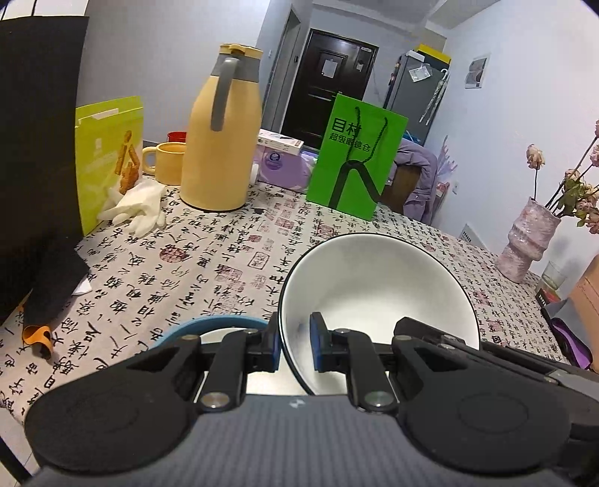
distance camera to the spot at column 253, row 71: 0.43 meters.
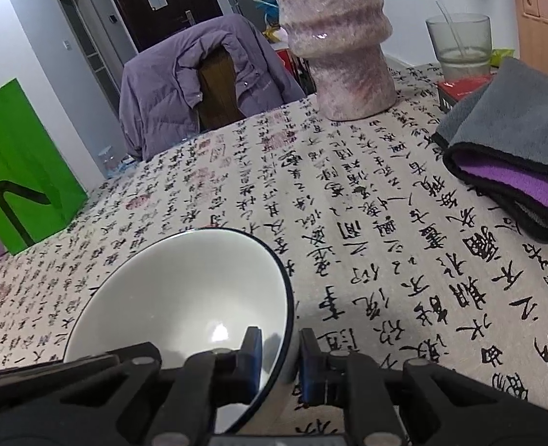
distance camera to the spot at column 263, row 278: 0.15 meters.
